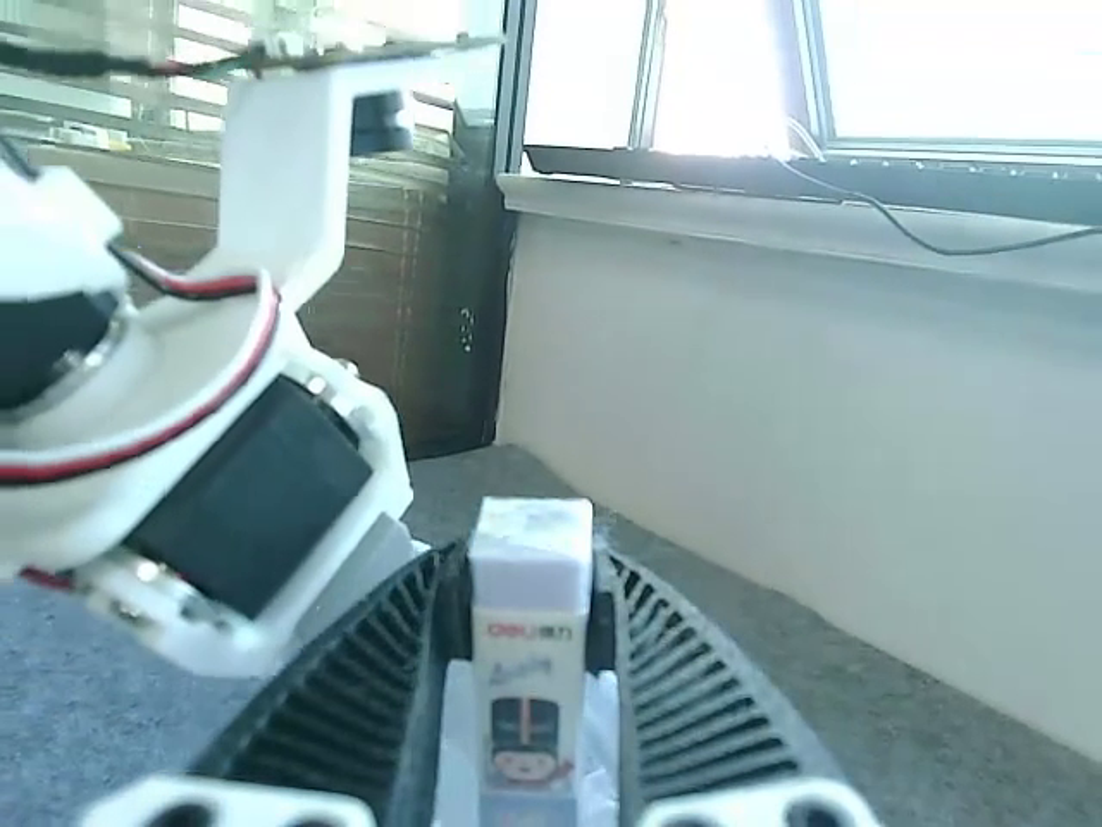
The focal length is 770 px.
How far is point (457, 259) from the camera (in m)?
0.721
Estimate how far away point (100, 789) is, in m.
0.314
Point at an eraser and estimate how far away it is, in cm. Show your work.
Location: (526, 671)
Opposite edges: (472, 661), (584, 661)
Size in pixels = 584 − 472 = 112 px
Actual size ≈ 1.7 cm
Depth = focal length × actual size / size in pixels = 770 × 1.7 / 112 = 11.7 cm
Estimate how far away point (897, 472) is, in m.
0.489
